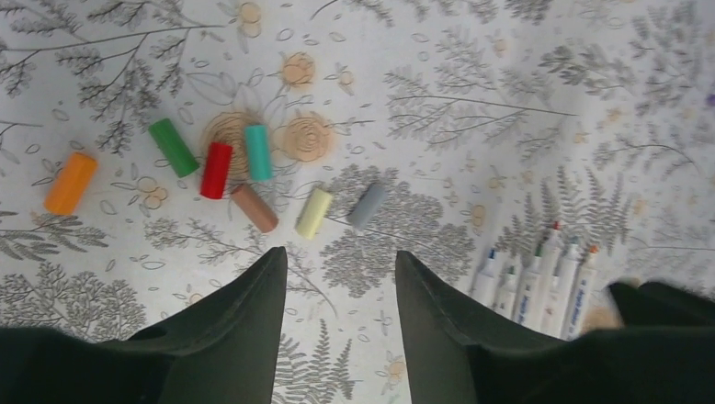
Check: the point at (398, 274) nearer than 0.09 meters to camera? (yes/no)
No.
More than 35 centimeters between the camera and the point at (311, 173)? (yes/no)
No.
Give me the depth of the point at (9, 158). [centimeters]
18.2 centimeters.
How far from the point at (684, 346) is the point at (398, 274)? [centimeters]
11.0 centimeters.
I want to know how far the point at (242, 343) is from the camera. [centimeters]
8.3 centimeters.
